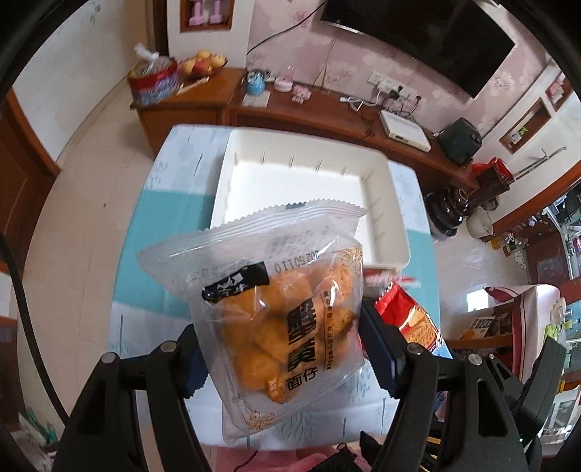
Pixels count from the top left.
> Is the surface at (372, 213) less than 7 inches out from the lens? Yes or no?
no
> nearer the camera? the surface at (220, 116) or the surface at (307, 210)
the surface at (307, 210)
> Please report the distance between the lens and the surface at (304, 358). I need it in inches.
around 3.4 inches
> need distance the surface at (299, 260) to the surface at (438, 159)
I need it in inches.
around 59.4 inches
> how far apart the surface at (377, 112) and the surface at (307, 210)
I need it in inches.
around 56.1 inches
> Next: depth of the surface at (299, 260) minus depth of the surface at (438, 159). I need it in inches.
around -40.6 inches
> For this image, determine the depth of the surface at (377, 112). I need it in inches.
around 44.5 inches
